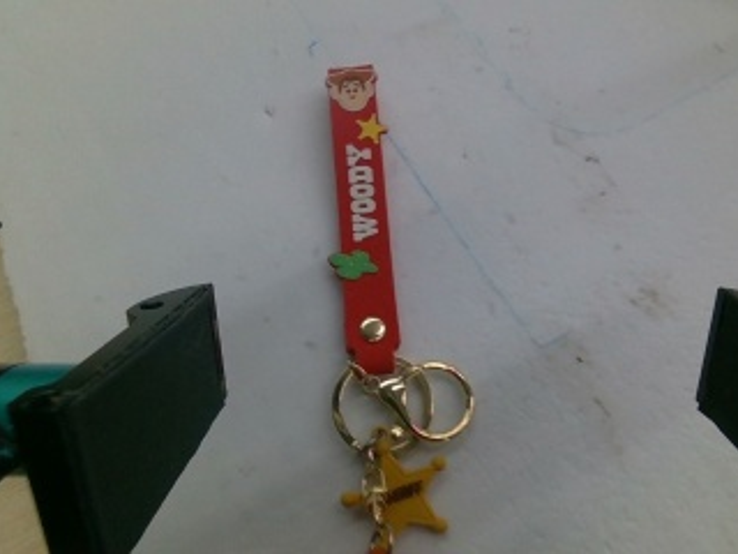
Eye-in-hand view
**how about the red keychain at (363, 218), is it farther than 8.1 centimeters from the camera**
Yes.

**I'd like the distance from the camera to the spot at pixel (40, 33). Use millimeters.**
203 millimeters.

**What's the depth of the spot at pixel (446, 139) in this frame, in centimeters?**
18.3 centimeters.

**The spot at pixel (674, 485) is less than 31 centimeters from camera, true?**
Yes.

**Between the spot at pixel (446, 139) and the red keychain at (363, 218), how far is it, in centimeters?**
4.8 centimeters.

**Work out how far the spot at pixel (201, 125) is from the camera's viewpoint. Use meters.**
0.187 meters.

